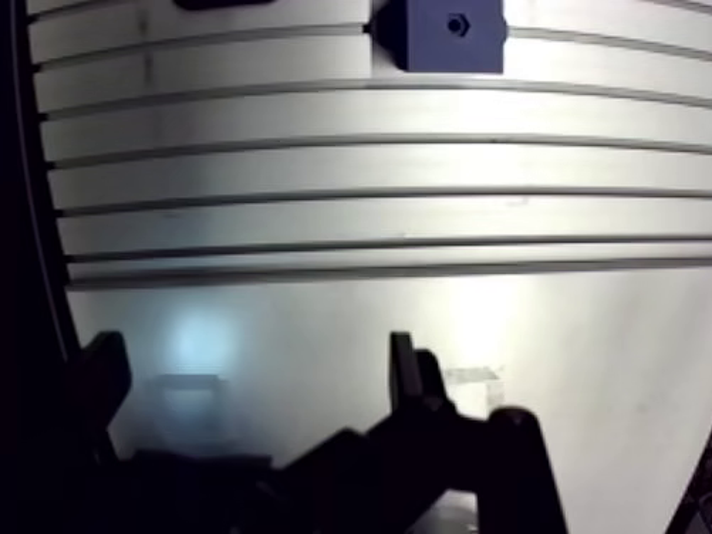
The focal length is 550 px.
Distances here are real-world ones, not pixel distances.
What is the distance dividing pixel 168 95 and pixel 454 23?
0.843ft

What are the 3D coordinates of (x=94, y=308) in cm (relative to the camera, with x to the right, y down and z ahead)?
(-27.1, 4.2, 51.8)

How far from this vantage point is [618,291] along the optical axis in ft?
1.74

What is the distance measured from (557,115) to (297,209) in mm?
258

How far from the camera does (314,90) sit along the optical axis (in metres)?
0.46

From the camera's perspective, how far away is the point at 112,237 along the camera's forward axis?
50.3cm

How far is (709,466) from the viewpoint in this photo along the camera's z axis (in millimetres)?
1704

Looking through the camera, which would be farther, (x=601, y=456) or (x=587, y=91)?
(x=601, y=456)

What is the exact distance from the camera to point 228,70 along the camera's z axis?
1.466 ft

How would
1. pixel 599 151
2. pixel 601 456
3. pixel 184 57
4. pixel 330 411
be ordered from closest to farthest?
pixel 184 57 → pixel 599 151 → pixel 330 411 → pixel 601 456

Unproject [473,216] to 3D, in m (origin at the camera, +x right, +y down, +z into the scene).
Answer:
(0.111, -0.048, 0.506)

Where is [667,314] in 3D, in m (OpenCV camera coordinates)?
(0.354, 0.052, 0.545)

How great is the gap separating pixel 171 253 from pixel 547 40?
16.14 inches

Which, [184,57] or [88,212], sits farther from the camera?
[88,212]

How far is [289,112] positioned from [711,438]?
0.72 meters

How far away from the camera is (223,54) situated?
17.37 inches

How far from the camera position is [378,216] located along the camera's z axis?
504 mm

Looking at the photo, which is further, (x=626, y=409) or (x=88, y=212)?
(x=626, y=409)

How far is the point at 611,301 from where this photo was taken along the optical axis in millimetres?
536

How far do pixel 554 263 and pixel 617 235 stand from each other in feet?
0.25

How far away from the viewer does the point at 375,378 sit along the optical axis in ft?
1.84

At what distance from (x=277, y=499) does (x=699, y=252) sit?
600 mm

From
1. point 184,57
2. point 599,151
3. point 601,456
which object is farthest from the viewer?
point 601,456
